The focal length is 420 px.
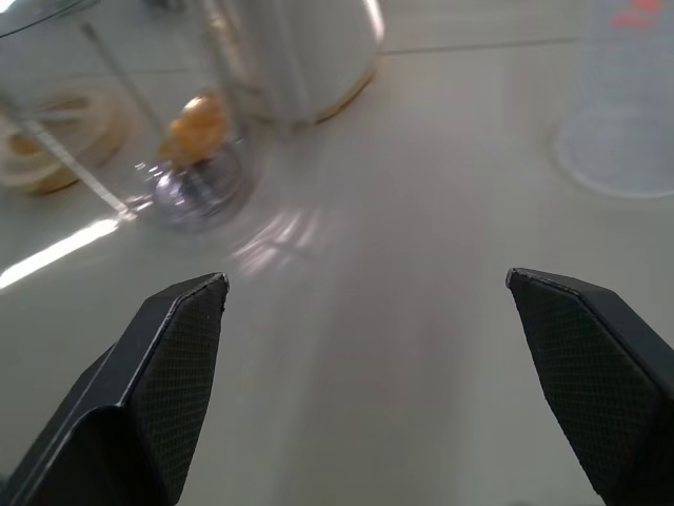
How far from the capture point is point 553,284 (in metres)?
0.084

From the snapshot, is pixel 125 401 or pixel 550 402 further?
pixel 550 402

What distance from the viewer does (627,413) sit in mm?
62

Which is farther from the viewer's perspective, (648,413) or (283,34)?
(283,34)

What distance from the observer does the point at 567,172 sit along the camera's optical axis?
0.866ft

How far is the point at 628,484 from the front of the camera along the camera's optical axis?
6.2 cm

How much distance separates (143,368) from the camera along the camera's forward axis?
2.38 inches

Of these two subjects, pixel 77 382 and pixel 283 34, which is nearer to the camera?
pixel 77 382

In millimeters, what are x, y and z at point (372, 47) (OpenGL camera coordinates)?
(31, 164, -338)

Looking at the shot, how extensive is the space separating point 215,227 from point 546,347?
25.8 centimetres

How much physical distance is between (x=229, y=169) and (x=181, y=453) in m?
0.276

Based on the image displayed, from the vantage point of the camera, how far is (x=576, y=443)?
7.5 cm

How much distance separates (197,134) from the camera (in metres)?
0.298

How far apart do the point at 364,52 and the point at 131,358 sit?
0.326 meters

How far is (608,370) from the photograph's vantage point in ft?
0.215

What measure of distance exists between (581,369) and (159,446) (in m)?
0.071

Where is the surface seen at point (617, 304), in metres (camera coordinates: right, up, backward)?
(0.049, -0.010, -0.072)

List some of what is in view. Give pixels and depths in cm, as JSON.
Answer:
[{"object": "jar", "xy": [199, 158], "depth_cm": 30.2}]
